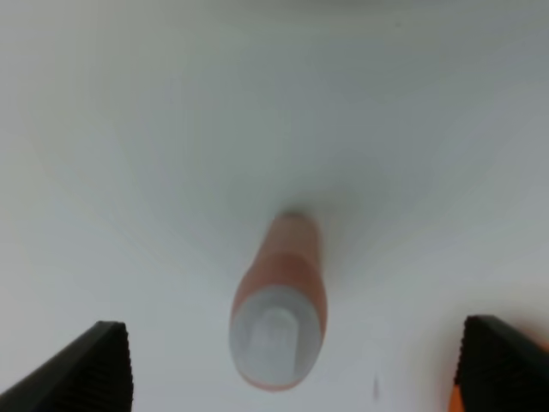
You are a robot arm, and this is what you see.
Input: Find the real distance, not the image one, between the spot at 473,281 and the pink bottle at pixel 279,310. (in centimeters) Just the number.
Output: 14
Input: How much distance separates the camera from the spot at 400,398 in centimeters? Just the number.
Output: 27
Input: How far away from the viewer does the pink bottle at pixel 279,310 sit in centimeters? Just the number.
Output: 17
